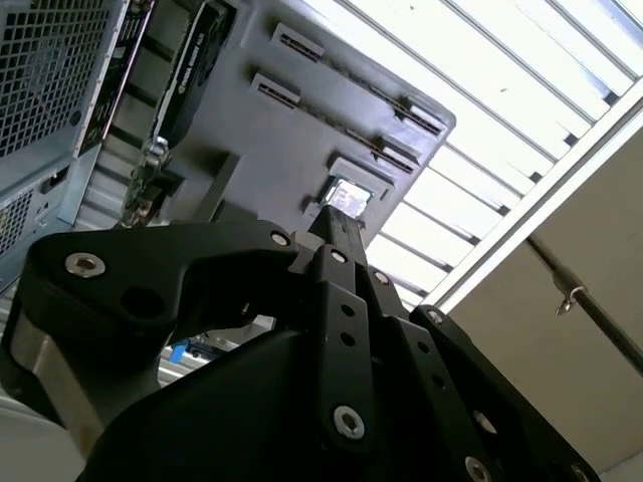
Estimate the camera's range to the point at (264,21). Measure in inches.

Approximately 11.1 inches

quick q: the point at (138,42) under 20 inches from the cam? Yes or no?

Yes

Please estimate how far the point at (116,62) lies from the point at (641,309). Measure in inches.

Approximately 79.3 inches

How much distance separates the camera from the point at (137,105)? Measure in inches.

Approximately 12.6 inches

